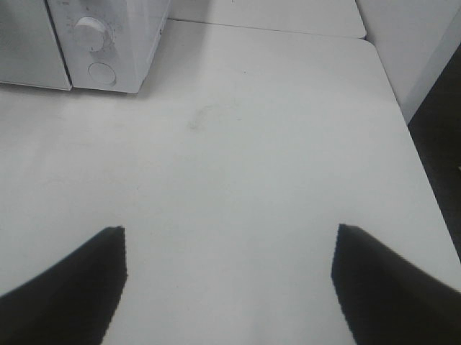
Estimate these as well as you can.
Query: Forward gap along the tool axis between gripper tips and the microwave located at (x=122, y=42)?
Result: 0.363 m ahead.
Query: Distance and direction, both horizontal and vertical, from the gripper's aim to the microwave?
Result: Slide 0.124 m left and 0.048 m up.
